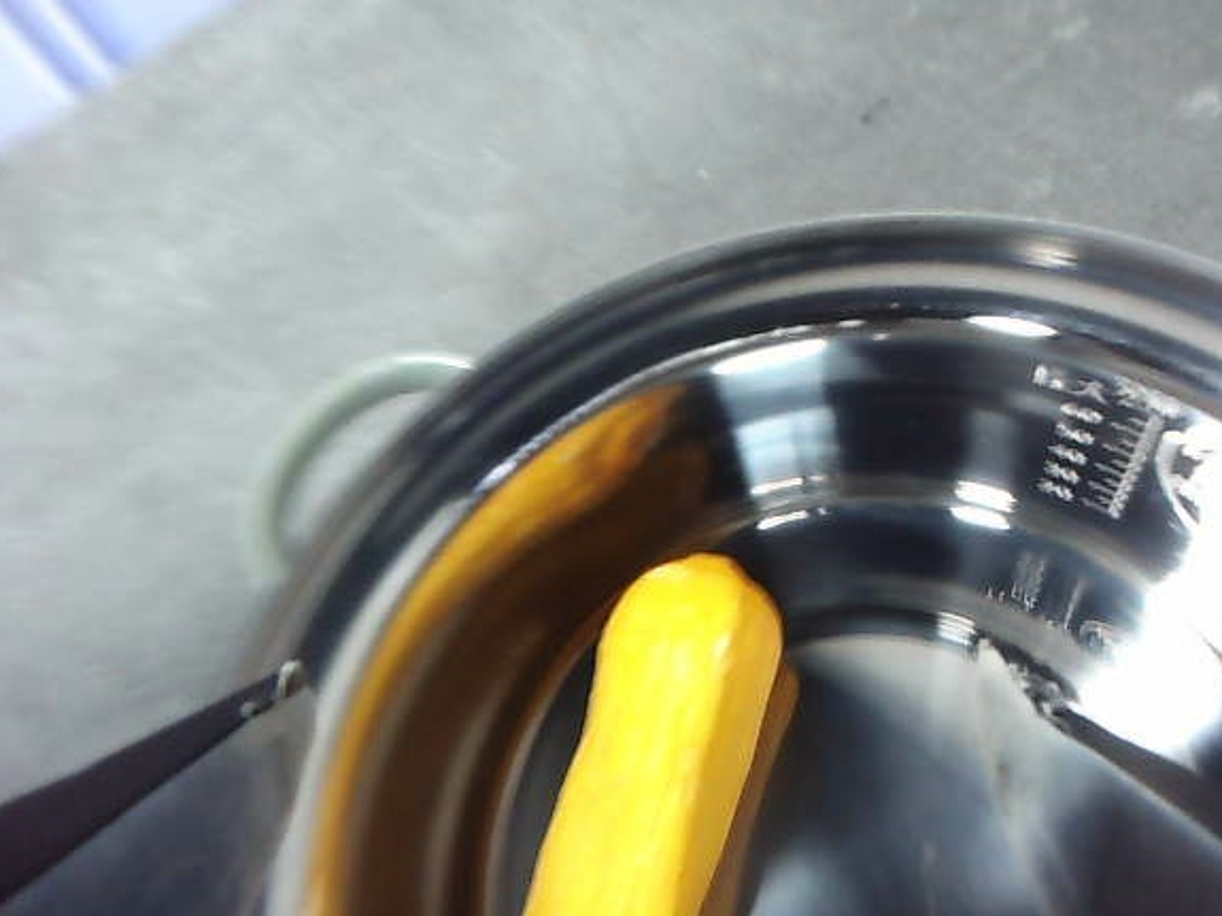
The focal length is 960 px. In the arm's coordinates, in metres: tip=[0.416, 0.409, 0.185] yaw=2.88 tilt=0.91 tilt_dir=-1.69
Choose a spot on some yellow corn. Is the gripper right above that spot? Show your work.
Yellow corn: pixel (668, 768)
Going straight down, the gripper lands at: (720, 831)
Gap right in the image ≈ -0.010 m
Gap up in the image ≈ 0.012 m
Image right, in the arm's axes = (cos(yaw), sin(yaw)) = (cos(2.88), sin(2.88)) = (-0.966, 0.259)
Image up, in the arm's axes = (-sin(yaw), cos(yaw)) = (-0.259, -0.966)
Move = gap right * image right + gap up * image up = -0.010 * (-0.966, 0.259) + 0.012 * (-0.259, -0.966) = (0.007, -0.014) m
Target = tip + move = (0.416, 0.409) + (0.007, -0.014) = (0.423, 0.395) m
Distance to move = sqrt(0.007^2 + (-0.014)^2) = 0.016 m
Lined up (within 0.02 m)? 0.016 < 0.02, so yes
